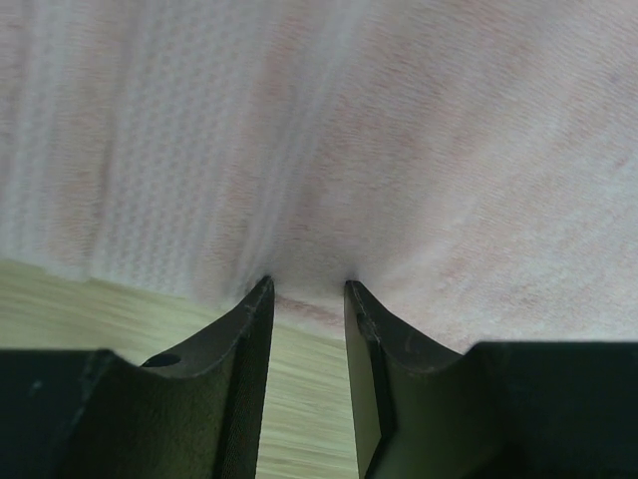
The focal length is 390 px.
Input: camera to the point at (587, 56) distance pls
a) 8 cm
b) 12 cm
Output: b
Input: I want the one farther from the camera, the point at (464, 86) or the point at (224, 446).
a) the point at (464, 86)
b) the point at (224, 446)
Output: a
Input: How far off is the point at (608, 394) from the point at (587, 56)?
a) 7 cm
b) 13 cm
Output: b
